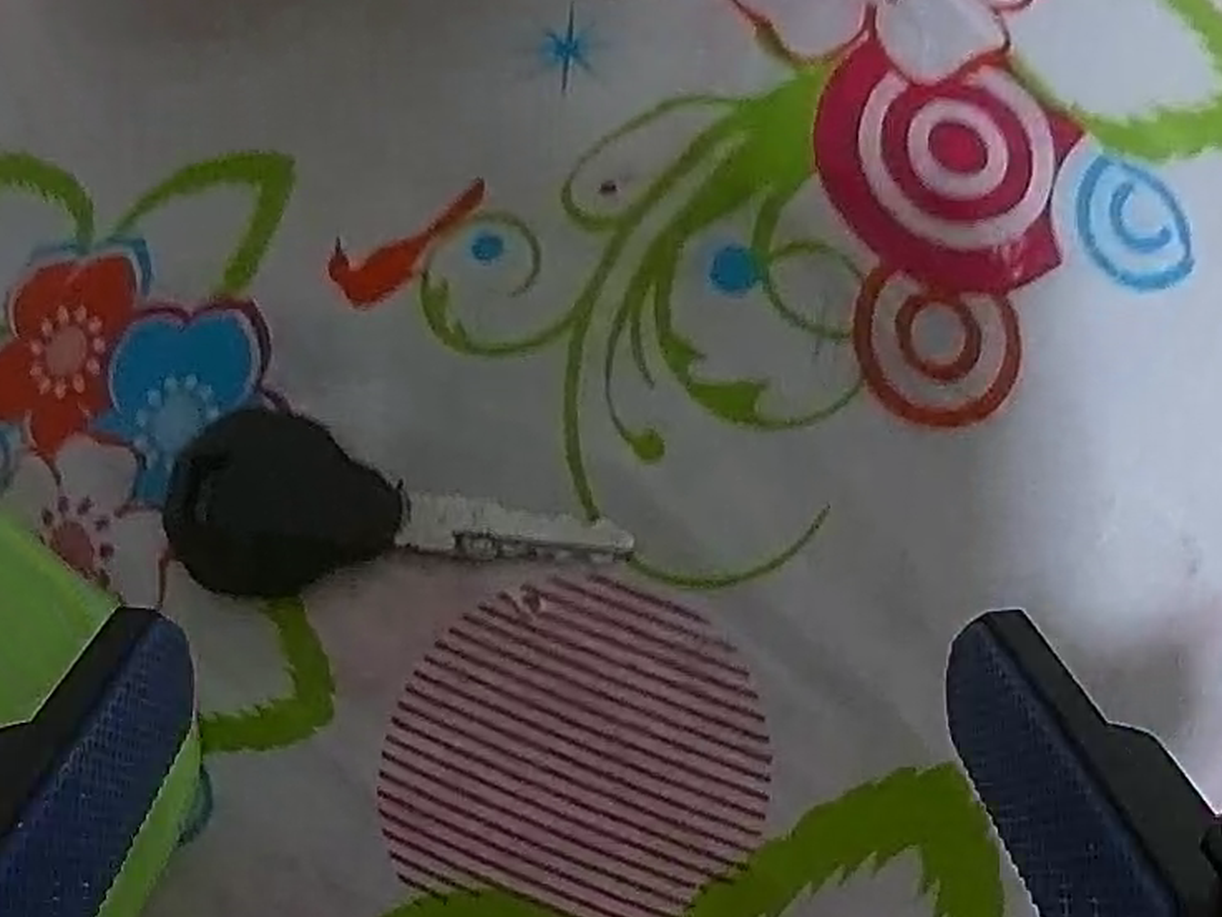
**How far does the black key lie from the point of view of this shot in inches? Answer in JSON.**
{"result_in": 6}

